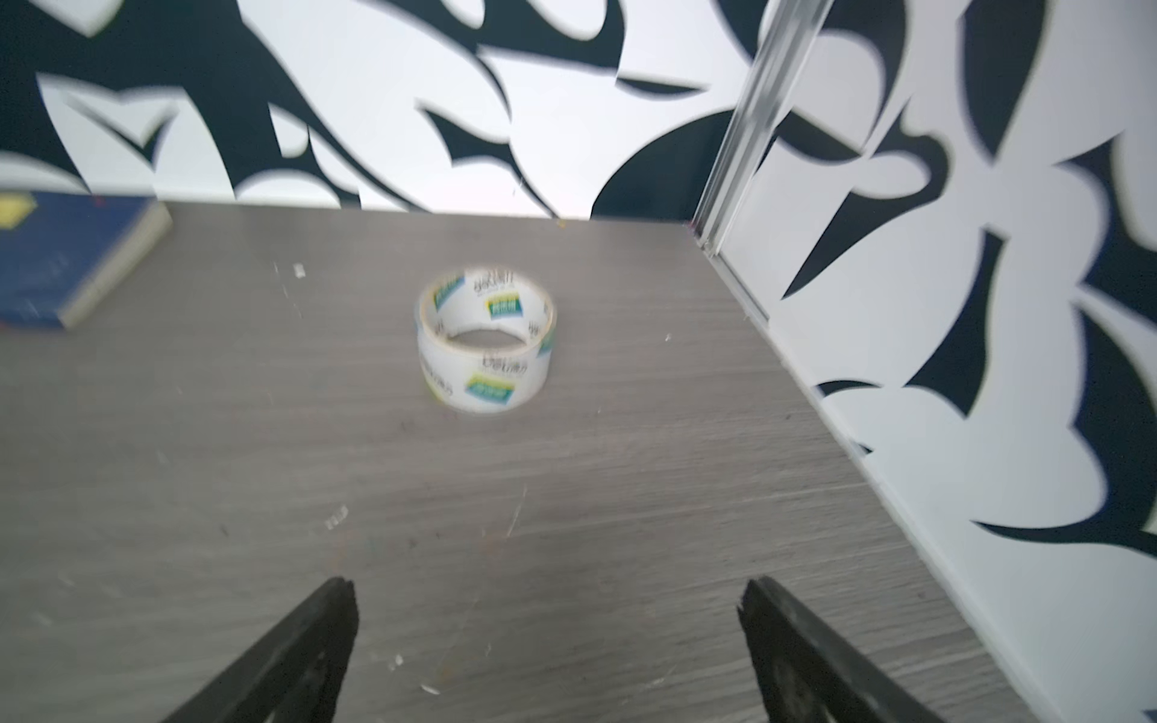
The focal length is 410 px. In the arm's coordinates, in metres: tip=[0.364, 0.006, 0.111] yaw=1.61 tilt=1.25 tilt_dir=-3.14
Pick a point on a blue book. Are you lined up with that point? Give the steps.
Blue book: pixel (74, 242)
Going straight down, the gripper lands at: (520, 690)
Gap right in the picture ≈ -0.337 m
Gap up in the picture ≈ 0.242 m
Picture right, in the arm's axes = (cos(yaw), sin(yaw)) = (cos(1.61), sin(1.61)) = (-0.039, 0.999)
Picture up, in the arm's axes = (-sin(yaw), cos(yaw)) = (-0.999, -0.039)
Move = gap right × picture right + gap up × picture up = -0.337 × (-0.039, 0.999) + 0.242 × (-0.999, -0.039) = (-0.229, -0.346) m
Goal = tip + move = (0.364, 0.006) + (-0.229, -0.346) = (0.135, -0.340) m
Distance to move = √((-0.229)² + (-0.346)²) = 0.415 m
Lined up (within 0.02 m)? 0.415 ≥ 0.02, so no
